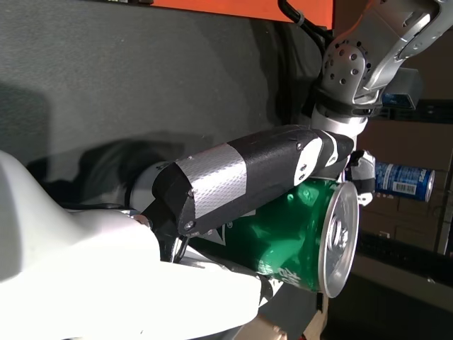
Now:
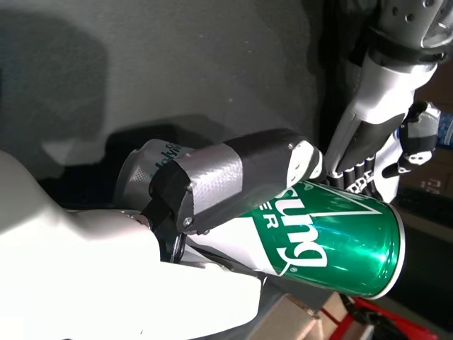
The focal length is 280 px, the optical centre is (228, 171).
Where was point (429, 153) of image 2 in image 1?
[370, 195]
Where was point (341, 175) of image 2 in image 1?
hidden
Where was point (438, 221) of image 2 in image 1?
[387, 262]
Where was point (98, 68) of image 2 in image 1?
[95, 98]
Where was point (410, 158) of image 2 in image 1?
[357, 198]
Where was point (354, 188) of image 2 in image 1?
hidden
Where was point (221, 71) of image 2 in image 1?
[196, 112]
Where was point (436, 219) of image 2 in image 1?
[386, 261]
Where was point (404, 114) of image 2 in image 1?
[346, 157]
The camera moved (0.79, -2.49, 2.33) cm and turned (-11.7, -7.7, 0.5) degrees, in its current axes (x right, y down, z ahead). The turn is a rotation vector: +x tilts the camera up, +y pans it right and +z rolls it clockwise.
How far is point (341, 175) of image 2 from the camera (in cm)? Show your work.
In image 1: hidden, so can't triangulate
Depth ≈ 31.4 cm
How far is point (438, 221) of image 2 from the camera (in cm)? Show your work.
In image 1: (387, 262)
Lens distortion: small
With the camera's turn undone = (387, 262) rotated by (11.7, 7.7, -0.5) degrees = (433, 206)
Shift in y = 206 - 221 = -15 px
Pixels from centre = 206 - 171 = 35 px
Depth = (focal length · move down - pixels from centre · move ahead) / shift = (280 · (-2.49) - 35 · 2.33) / (-15) = (-697.2 - 81.55) / (-15) = -778.75 / (-15) = 51.9 cm
